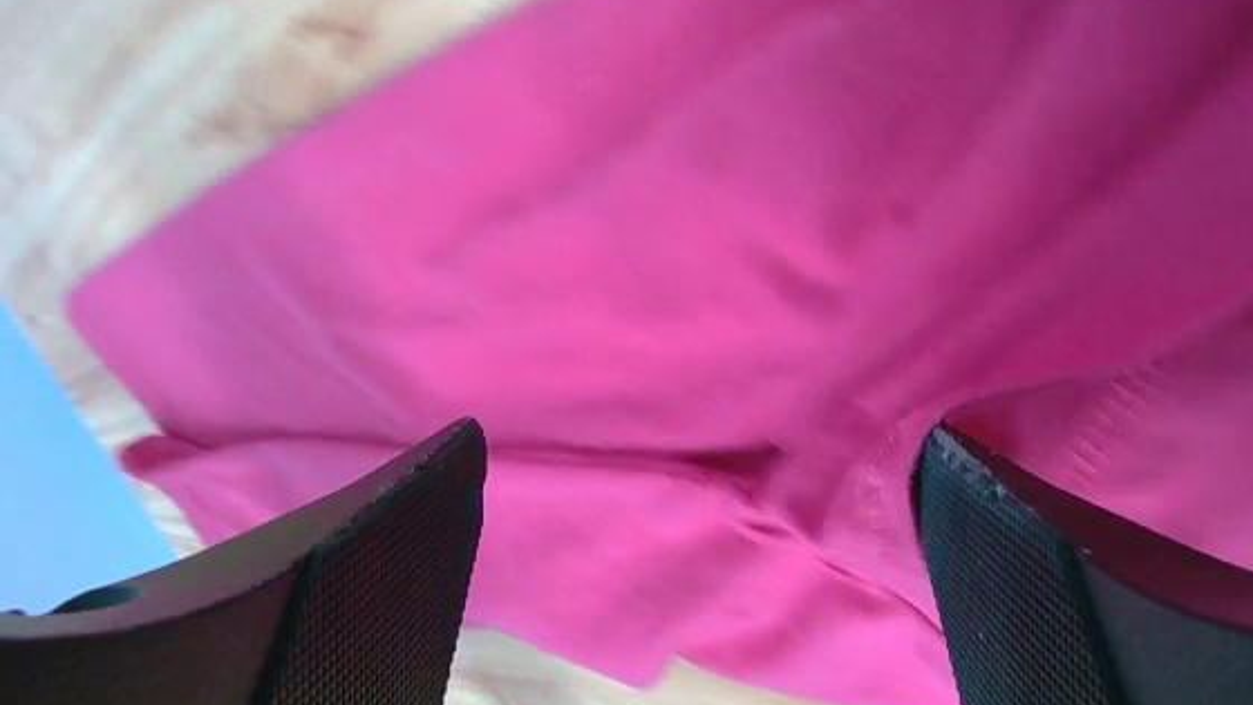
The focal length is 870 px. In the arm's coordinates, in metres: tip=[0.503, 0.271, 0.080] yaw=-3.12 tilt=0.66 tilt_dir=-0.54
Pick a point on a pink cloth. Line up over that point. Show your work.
Pink cloth: at (1016, 121)
Where the gripper would land: (833, 316)
Offset right in the picture: about 0.032 m
Offset up in the picture: about 0.049 m
Picture right, in the arm's axes = (cos(yaw), sin(yaw)) = (cos(-3.12), sin(-3.12)) = (-1.000, -0.022)
Picture up, in the arm's axes = (-sin(yaw), cos(yaw)) = (0.022, -1.000)
Move = offset right * picture right + offset up * picture up = 0.032 * (-1.000, -0.022) + 0.049 * (0.022, -1.000) = (-0.031, -0.050) m
New position = tip + move = (0.503, 0.271) + (-0.031, -0.050) = (0.472, 0.221) m
Length of the move = sqrt((-0.031)^2 + (-0.050)^2) = 0.059 m
Lined up before moving (within 0.02 m)? 0.059 >= 0.02, so no
